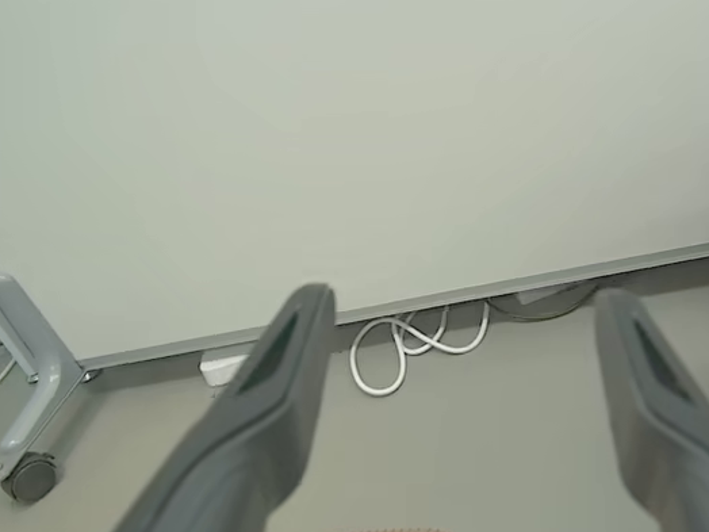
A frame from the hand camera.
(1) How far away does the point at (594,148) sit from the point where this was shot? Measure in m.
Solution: about 0.711 m
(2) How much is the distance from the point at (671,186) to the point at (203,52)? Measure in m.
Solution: about 0.538 m
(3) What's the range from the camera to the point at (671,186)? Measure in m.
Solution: about 0.720 m
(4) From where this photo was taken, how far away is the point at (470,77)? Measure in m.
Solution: about 0.694 m
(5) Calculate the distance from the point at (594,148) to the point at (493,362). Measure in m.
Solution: about 0.298 m
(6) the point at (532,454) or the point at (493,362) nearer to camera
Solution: the point at (532,454)
